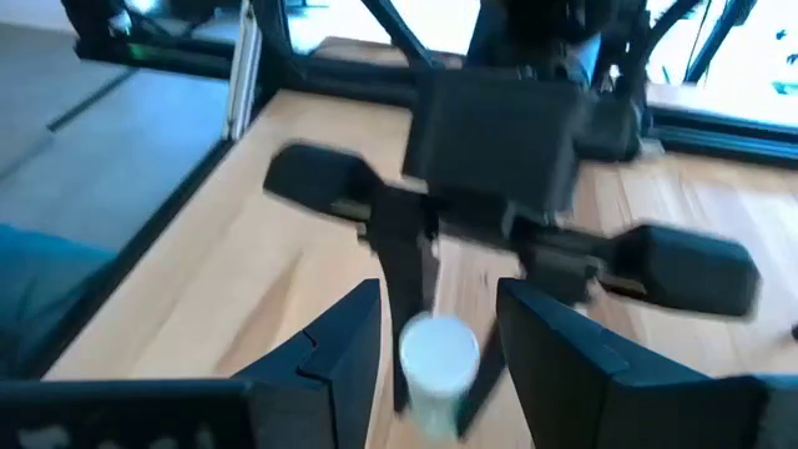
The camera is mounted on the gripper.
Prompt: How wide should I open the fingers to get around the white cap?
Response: 0.024 meters

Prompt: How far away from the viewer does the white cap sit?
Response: 0.125 meters

